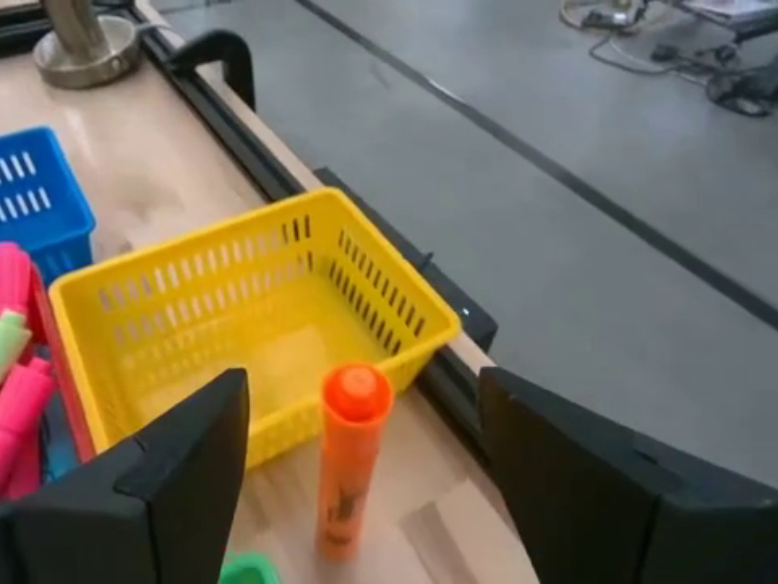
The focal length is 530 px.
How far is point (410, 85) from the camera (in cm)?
224.2
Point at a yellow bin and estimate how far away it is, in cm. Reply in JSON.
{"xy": [248, 326], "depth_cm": 28.9}
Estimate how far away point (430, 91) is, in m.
2.201
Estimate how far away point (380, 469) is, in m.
0.242
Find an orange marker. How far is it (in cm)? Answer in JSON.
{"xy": [347, 463], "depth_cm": 14.8}
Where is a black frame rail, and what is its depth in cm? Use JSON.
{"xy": [245, 145], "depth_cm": 38.9}
